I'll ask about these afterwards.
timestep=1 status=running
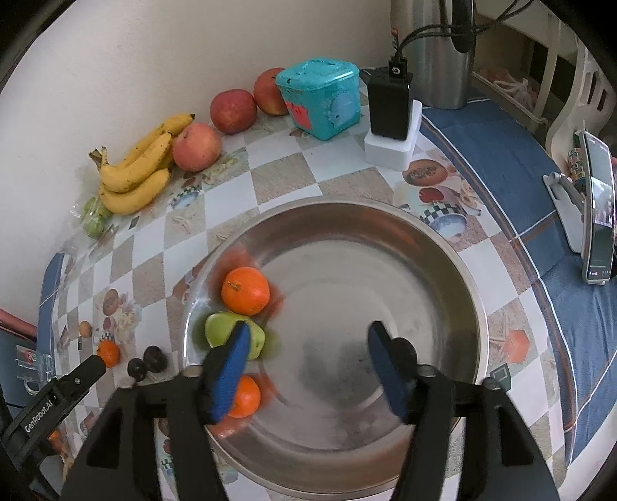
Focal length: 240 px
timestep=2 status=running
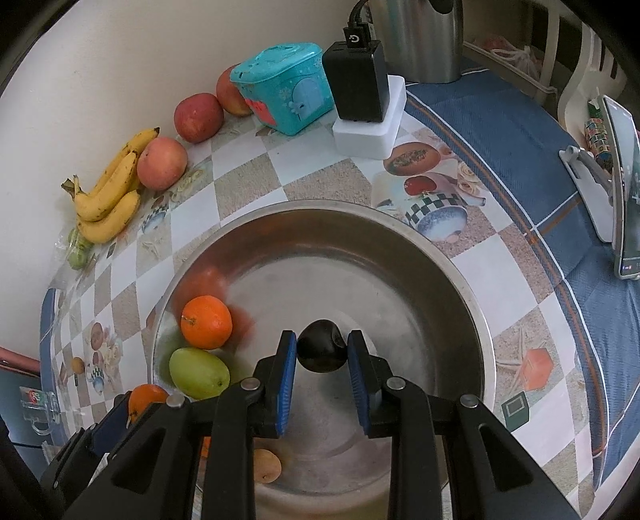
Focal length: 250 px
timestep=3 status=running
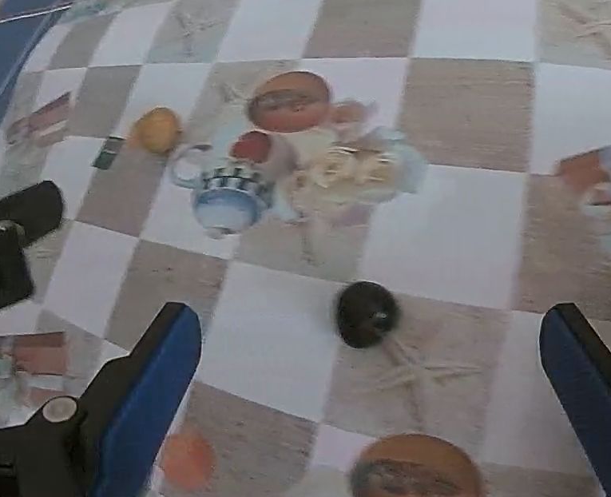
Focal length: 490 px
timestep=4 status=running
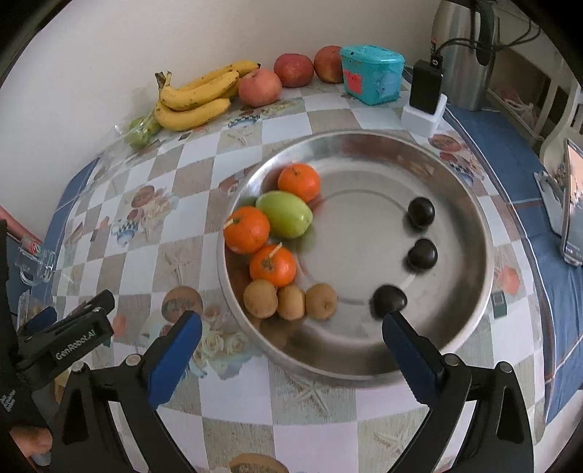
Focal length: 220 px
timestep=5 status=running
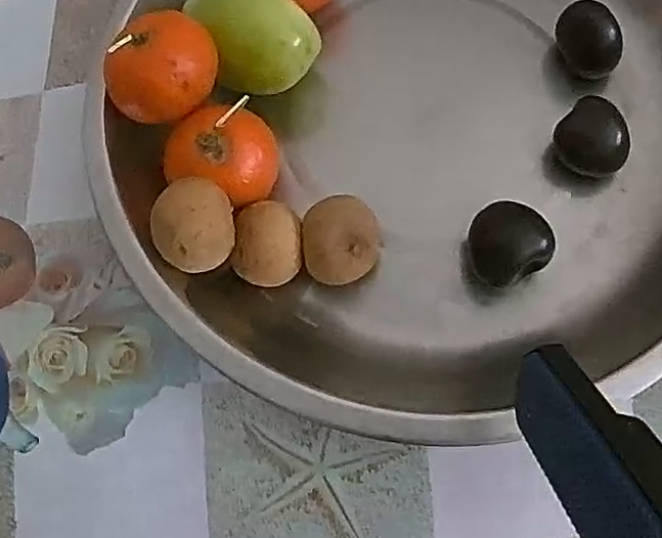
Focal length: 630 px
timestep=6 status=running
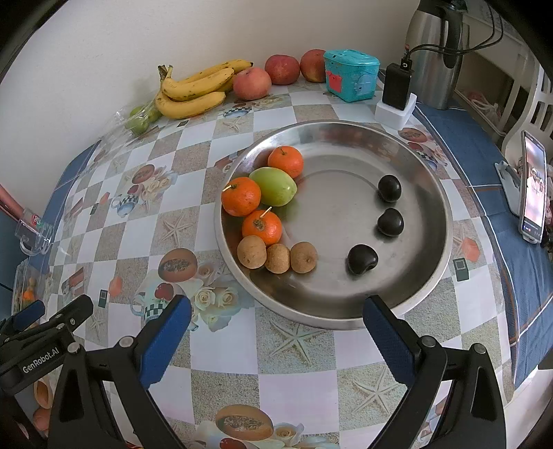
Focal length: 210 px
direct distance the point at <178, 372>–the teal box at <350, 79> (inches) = 18.0
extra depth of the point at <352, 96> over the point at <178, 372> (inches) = 5.0
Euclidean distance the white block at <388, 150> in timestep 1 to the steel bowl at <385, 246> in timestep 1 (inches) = 4.1
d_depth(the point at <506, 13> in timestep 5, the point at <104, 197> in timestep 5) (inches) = 2.0
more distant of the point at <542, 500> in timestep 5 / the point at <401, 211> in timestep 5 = point at <401, 211> in timestep 5
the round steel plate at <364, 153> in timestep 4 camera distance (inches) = 8.5
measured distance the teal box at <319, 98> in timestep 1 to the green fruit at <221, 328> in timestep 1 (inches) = 9.5
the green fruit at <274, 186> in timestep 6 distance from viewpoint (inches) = 7.9
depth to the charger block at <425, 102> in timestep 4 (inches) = 7.9
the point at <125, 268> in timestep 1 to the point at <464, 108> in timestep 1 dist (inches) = 22.4
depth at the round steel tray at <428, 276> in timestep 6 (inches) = 5.5
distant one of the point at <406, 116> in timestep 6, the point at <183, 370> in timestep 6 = point at <406, 116> in timestep 6
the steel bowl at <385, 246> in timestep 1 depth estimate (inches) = 7.4
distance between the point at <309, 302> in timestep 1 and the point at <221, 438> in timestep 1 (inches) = 5.4
